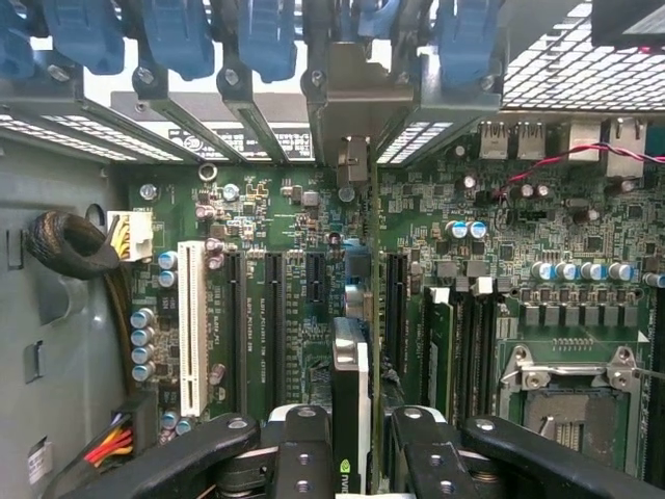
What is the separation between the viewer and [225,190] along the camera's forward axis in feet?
0.676

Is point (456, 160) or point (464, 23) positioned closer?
point (464, 23)

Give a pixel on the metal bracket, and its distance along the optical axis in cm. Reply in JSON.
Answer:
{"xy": [351, 115], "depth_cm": 11.2}

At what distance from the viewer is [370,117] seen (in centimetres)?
11.5

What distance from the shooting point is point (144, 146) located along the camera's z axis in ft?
0.519

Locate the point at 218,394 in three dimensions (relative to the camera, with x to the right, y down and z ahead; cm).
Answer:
(-5.9, 7.3, 21.3)

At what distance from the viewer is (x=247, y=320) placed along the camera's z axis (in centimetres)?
21.1

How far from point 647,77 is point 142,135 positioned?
17.1 centimetres

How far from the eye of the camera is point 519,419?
21.7 centimetres

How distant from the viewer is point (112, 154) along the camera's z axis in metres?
0.175

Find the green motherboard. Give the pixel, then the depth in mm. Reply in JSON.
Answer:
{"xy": [280, 217], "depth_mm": 209}

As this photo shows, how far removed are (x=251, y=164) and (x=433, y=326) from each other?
121 millimetres

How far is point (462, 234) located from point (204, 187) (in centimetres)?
13.2

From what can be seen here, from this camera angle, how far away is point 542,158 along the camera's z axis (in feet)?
0.628

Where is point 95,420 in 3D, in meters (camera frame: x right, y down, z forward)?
(-0.111, 0.078, 0.190)

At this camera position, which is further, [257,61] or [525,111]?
[525,111]

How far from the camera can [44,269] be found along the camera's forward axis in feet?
0.513

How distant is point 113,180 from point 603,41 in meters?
0.203

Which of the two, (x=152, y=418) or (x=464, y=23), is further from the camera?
(x=152, y=418)
